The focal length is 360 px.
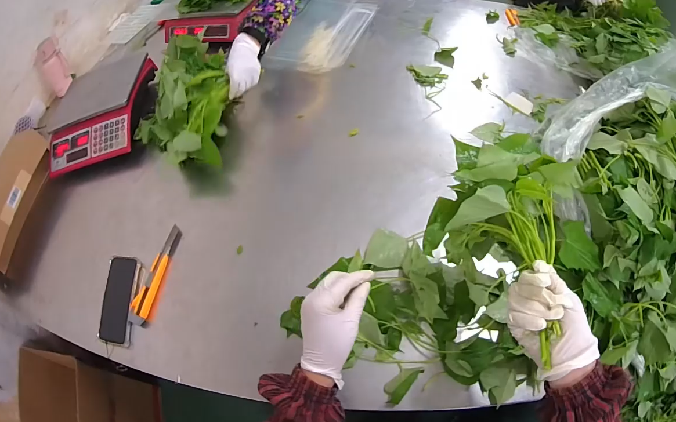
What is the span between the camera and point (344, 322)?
371mm

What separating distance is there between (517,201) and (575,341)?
0.17 m

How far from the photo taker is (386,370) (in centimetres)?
48.5

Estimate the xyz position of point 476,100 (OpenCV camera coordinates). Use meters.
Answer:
(0.319, -0.262, 0.764)

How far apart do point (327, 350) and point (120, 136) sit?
71.3 cm

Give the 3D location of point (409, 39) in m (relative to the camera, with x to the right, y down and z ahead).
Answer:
(0.183, -0.483, 0.911)

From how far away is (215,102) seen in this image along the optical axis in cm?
67.7

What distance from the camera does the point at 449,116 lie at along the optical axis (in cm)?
74.3

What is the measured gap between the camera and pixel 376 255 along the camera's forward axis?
56.5cm

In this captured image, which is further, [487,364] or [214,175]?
[214,175]

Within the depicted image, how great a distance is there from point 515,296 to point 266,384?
291 millimetres

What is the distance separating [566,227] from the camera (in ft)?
1.53

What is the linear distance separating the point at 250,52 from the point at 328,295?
1.985ft

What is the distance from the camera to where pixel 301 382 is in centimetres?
35.6

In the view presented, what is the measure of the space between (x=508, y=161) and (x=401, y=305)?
0.28 meters

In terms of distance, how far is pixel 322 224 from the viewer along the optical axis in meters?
0.62

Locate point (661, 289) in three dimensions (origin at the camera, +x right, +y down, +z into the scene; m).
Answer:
(0.511, 0.146, 0.392)

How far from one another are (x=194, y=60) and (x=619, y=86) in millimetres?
886

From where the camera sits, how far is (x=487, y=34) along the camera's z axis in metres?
0.94
